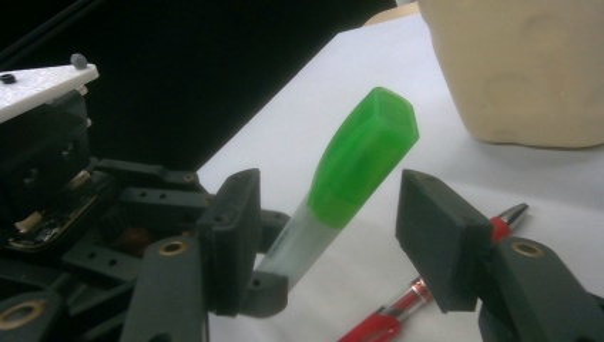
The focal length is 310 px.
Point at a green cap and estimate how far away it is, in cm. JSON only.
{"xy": [373, 138], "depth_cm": 7.7}
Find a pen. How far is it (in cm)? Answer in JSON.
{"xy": [413, 298], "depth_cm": 15.7}
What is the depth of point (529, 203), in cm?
16.6
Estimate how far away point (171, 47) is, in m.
1.12
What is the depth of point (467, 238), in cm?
6.7
